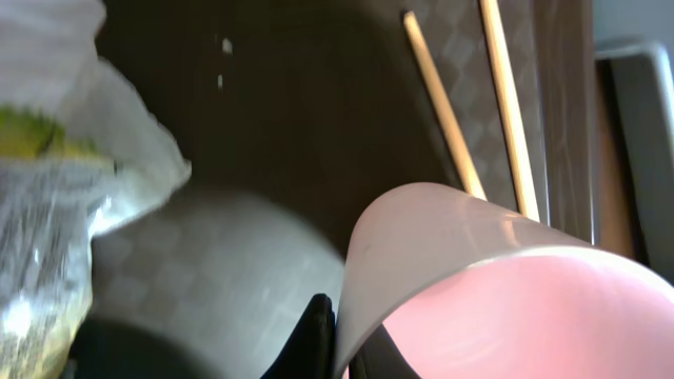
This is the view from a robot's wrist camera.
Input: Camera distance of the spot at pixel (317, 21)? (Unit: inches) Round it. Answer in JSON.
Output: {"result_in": 5}
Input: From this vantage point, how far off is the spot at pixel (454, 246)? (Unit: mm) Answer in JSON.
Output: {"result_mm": 69}
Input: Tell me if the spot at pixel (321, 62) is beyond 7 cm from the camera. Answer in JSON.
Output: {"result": true}
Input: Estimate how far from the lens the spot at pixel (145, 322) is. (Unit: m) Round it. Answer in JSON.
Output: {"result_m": 0.13}
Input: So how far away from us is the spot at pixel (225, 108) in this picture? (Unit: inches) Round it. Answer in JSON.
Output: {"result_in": 5}
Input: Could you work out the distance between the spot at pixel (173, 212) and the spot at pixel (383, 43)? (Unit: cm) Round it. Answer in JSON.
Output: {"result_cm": 10}
